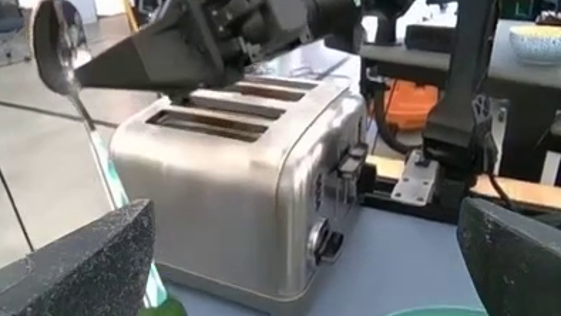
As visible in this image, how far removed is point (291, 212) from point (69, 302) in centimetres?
37.8

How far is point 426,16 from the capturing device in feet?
3.381

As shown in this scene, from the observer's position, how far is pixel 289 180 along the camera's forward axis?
435 millimetres

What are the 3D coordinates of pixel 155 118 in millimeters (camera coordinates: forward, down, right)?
(524, -45, -143)

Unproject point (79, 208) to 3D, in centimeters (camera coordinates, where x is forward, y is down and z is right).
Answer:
(240.5, 26.6, -106.3)

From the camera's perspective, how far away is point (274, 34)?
0.233 m

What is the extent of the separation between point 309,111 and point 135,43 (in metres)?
0.285

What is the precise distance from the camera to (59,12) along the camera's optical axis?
24.2 centimetres

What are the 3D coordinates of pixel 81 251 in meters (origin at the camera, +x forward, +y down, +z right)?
(0.075, 0.015, -0.032)

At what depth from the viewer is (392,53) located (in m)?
1.016

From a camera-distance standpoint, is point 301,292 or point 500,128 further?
point 500,128

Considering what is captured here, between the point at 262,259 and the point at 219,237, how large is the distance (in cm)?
5.1

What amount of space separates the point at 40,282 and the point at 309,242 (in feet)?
1.390

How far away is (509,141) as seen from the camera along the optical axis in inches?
33.40

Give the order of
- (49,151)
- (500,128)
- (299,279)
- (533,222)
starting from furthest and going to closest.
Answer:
(49,151)
(500,128)
(299,279)
(533,222)

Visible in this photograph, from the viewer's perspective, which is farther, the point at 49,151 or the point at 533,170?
the point at 49,151

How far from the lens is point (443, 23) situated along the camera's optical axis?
3.221 ft

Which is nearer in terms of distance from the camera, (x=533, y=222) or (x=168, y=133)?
(x=533, y=222)

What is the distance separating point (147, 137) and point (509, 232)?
443 mm

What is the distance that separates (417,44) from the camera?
1.018m

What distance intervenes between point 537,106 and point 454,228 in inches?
12.29

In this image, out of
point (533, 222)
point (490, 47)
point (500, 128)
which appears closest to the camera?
point (533, 222)

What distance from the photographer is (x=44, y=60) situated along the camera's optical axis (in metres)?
0.245
